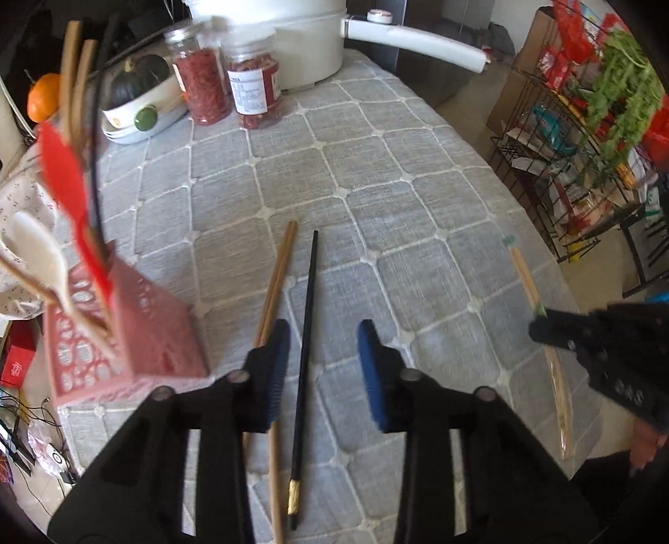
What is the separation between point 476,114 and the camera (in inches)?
31.70

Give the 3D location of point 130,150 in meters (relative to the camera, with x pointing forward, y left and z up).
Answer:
(0.269, 0.280, 0.165)

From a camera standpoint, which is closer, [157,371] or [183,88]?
[157,371]

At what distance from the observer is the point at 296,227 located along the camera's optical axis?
8.54 inches

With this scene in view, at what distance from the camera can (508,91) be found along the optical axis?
588 millimetres

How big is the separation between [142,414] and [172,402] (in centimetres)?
1.2

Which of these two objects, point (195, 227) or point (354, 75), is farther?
point (354, 75)

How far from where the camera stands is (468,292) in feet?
0.629

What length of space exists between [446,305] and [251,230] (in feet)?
0.575

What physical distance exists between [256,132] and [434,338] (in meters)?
0.284

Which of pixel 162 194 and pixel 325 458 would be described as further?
pixel 162 194

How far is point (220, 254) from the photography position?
0.681 ft

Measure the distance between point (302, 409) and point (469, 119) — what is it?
3.578 feet

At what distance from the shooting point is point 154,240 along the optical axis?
0.212 metres

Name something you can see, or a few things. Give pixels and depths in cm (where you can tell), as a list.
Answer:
- white spoon (42,260)
- squash (132,82)
- long handle (418,43)
- red spoon (62,171)
- black chopstick (305,334): 17.9 cm
- table (418,176): 24.1 cm

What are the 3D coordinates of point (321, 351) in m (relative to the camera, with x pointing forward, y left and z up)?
(0.176, 0.001, -0.063)

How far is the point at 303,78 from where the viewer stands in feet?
0.924

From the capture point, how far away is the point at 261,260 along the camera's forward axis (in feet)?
0.676
